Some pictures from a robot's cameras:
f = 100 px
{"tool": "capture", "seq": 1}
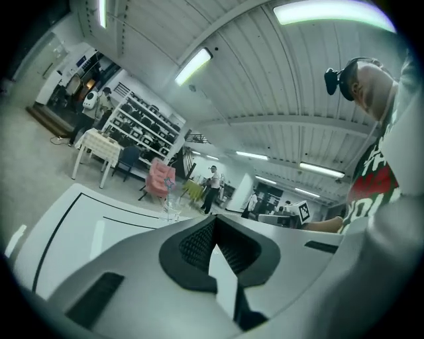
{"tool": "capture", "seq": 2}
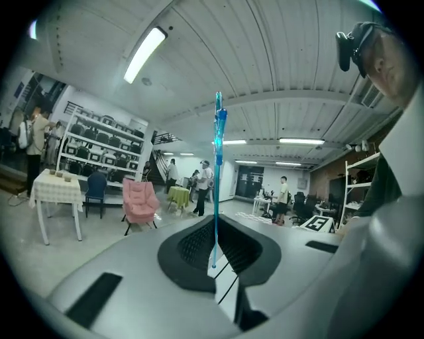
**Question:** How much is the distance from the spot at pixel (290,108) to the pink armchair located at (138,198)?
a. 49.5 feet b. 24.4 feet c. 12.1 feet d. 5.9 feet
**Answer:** c

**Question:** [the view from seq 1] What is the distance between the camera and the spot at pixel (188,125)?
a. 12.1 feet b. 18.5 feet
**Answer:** a

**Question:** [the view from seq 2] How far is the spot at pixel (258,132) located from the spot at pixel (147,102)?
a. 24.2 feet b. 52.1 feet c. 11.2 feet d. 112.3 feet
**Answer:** c

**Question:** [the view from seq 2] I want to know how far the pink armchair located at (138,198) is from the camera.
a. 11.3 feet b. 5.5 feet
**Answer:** b

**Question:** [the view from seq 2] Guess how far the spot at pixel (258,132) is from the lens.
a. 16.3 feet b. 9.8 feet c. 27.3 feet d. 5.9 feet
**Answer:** b

